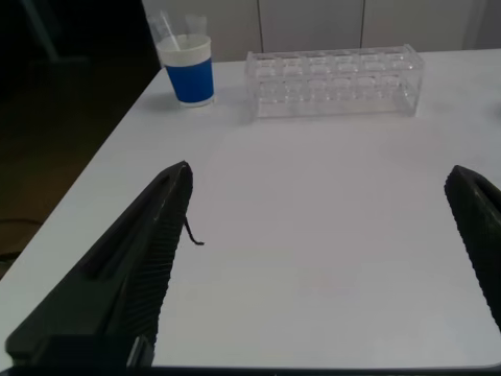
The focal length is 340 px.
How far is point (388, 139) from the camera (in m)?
0.437
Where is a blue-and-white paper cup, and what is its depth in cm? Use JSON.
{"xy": [185, 56], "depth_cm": 47.5}
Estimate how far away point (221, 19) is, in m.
1.247
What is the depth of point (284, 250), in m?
0.311
